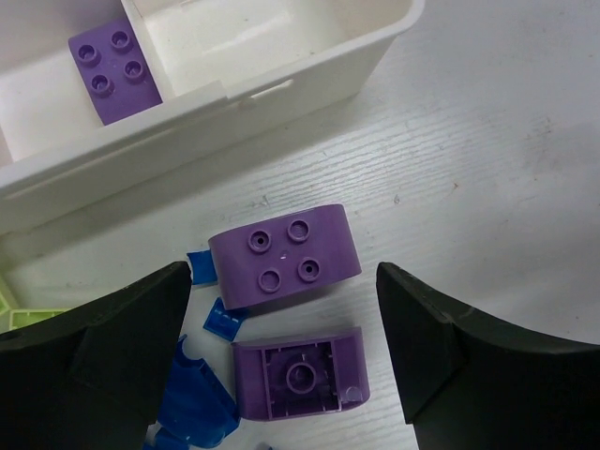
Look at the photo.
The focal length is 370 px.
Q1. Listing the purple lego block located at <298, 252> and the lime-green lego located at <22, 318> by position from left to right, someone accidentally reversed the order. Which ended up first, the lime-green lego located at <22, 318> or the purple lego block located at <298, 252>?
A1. the purple lego block

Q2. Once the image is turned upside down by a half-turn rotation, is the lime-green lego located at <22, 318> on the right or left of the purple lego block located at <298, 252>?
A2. right

